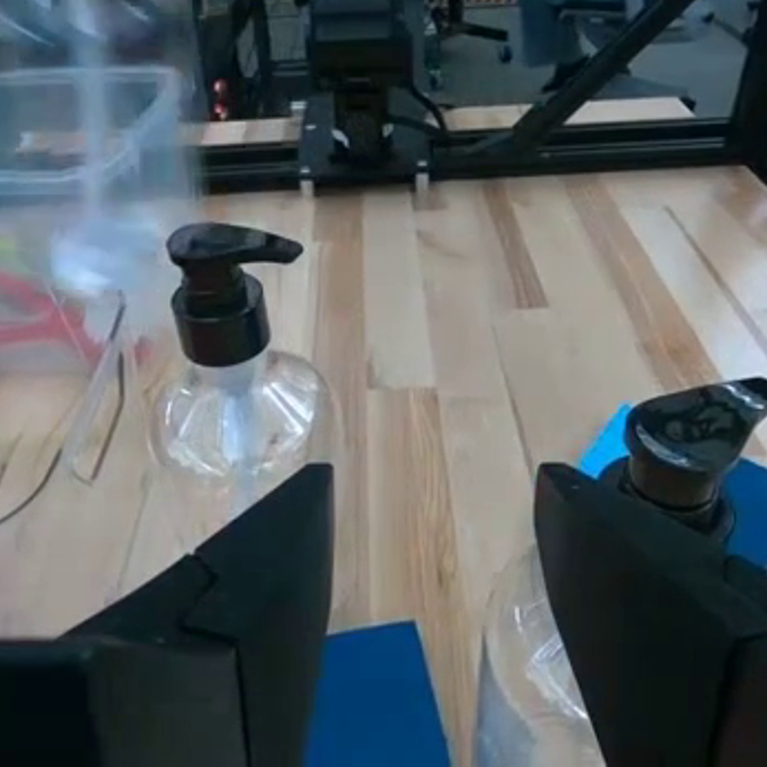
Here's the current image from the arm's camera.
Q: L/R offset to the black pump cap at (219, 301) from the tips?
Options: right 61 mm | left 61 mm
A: left 61 mm
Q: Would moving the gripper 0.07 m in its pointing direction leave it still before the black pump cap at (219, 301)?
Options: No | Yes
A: Yes
